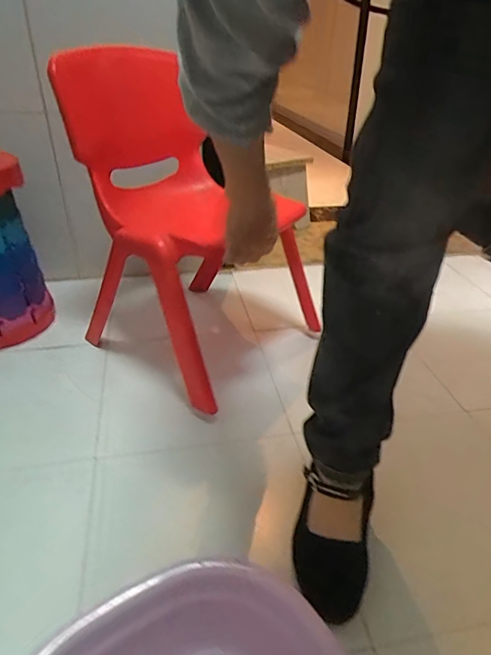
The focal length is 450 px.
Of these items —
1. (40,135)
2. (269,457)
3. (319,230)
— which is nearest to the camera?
(269,457)

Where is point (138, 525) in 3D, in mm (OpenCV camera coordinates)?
(-136, 252, 575)

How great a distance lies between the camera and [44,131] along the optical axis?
879 millimetres

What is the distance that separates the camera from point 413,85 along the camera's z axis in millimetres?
351

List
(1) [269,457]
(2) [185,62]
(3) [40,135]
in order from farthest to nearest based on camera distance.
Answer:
(3) [40,135] > (1) [269,457] > (2) [185,62]

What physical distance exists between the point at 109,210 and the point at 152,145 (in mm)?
176

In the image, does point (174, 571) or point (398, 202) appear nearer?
point (398, 202)

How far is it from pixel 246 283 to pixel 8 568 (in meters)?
0.863

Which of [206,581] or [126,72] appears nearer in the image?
[206,581]

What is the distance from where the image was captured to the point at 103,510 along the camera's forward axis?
1.936 ft

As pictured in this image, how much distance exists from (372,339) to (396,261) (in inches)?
3.32

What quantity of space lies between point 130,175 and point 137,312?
1.026 feet

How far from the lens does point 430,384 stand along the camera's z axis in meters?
0.864

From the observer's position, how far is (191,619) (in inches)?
16.91

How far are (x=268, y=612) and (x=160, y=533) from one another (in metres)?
0.190

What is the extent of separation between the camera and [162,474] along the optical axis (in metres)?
0.645

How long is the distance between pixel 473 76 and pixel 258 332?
0.664 metres

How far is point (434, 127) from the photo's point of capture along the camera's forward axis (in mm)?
356

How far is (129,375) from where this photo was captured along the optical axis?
0.828m

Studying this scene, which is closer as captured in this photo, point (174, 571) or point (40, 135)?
point (174, 571)

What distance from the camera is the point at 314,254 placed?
4.460 feet

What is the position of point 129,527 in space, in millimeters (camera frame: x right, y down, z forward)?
(-147, 254, 572)

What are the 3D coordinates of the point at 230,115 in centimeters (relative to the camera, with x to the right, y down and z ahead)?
(-1.3, -19.4, 41.3)
